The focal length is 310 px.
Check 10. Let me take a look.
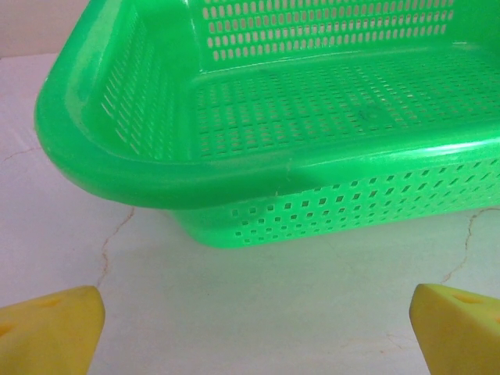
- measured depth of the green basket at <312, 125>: 24 centimetres
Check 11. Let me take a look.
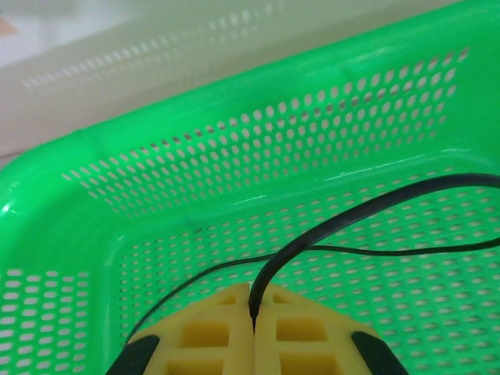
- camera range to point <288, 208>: 23 centimetres
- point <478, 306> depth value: 18 centimetres
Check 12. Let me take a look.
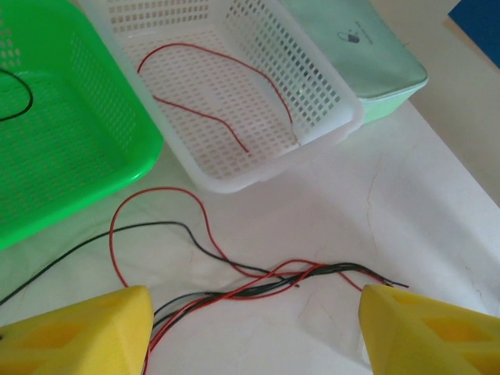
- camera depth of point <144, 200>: 37 centimetres
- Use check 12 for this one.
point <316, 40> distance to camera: 48 centimetres
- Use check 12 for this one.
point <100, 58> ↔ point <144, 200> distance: 16 centimetres
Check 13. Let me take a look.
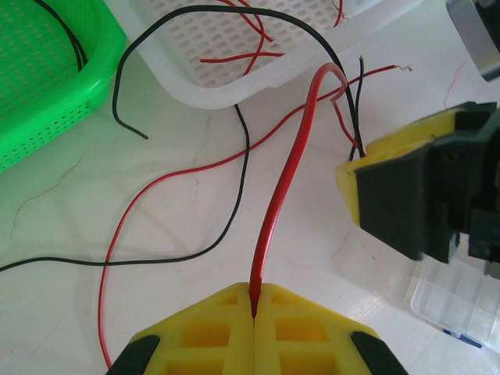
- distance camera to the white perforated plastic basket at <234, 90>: 20 centimetres
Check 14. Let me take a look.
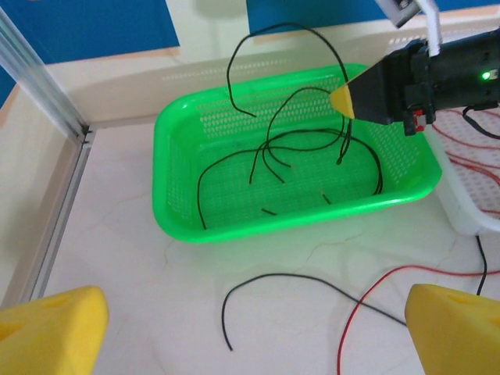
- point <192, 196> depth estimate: 49 centimetres
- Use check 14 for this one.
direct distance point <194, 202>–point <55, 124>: 36 centimetres
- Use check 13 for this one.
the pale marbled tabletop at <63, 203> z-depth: 27 centimetres
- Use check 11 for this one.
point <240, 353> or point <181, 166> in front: point <240, 353>
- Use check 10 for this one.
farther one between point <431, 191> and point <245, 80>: point <245, 80>
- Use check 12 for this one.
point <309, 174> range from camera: 47 centimetres
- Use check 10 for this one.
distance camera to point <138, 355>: 14 centimetres
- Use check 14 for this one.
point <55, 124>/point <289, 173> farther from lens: point <55, 124>
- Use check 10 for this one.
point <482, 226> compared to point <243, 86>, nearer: point <482, 226>
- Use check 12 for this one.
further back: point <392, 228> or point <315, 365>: point <392, 228>
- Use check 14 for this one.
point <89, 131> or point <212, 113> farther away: point <89, 131>
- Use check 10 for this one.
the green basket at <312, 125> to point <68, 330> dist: 21 centimetres
